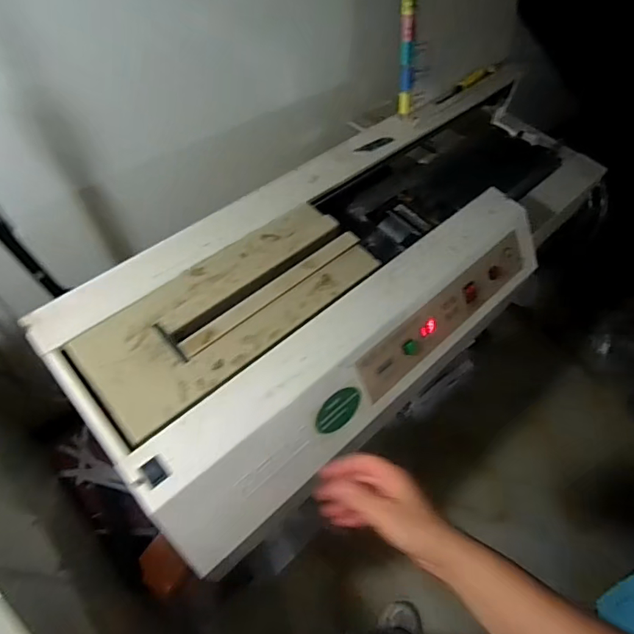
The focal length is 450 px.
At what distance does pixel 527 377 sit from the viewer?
162.7 cm

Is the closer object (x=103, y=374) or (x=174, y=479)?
(x=174, y=479)

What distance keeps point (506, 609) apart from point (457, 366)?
1356 millimetres

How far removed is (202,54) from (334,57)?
323 millimetres

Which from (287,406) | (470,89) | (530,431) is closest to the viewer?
(287,406)

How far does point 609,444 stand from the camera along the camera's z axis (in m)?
1.455

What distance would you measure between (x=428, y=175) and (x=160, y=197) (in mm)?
632

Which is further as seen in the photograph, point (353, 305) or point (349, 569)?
point (349, 569)

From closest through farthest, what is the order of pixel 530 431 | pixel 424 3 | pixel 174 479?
1. pixel 174 479
2. pixel 424 3
3. pixel 530 431

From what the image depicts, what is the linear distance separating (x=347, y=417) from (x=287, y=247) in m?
0.280

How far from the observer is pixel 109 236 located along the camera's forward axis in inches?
40.53

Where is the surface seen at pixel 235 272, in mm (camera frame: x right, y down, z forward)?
(-126, -69, 697)

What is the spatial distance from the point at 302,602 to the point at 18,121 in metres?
1.292

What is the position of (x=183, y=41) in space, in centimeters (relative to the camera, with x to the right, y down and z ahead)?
(-28.0, -57.5, 94.6)

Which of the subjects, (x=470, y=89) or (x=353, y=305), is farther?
(x=470, y=89)

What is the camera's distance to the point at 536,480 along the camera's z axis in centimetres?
152.7

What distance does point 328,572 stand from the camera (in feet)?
4.160

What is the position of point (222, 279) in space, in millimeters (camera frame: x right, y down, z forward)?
(-143, -57, 687)

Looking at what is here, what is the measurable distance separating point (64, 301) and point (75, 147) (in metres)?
0.415

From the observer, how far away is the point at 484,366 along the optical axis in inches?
66.41

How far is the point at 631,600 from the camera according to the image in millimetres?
989

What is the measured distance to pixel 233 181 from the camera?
46.81 inches

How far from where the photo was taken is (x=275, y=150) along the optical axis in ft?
3.929
